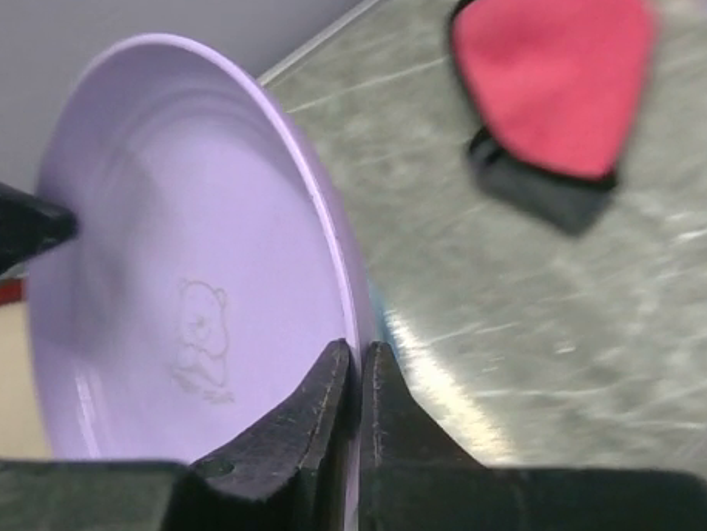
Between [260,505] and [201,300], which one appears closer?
[260,505]

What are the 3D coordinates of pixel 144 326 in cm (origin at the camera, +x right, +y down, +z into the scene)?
(-7.9, 2.3, 23.3)

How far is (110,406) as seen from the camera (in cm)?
23.8

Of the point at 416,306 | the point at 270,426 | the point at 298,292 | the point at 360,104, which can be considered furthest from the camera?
the point at 360,104

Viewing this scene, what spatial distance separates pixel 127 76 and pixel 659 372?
13.83 inches

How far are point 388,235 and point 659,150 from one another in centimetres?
21.1

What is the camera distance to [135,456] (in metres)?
0.219

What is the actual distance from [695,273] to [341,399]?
376 mm

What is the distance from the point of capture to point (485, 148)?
1.448 ft

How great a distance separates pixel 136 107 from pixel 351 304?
0.385 ft

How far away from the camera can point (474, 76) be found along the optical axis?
45.8 centimetres

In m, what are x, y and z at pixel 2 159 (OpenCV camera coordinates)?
(-0.276, -0.083, 0.489)

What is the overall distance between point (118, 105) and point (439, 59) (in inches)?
14.00

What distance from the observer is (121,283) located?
245 mm

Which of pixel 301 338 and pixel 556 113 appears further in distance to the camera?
pixel 556 113

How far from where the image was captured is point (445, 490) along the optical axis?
32 mm

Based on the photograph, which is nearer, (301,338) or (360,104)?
(301,338)

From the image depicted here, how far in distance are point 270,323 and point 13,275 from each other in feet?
1.284

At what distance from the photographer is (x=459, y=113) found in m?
0.487

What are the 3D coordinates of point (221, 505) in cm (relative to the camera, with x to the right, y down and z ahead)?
(-0.9, 1.6, 4.1)

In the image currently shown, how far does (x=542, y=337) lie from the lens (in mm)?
405

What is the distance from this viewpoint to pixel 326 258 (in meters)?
0.161

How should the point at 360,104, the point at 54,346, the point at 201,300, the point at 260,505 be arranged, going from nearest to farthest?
the point at 260,505 → the point at 201,300 → the point at 54,346 → the point at 360,104
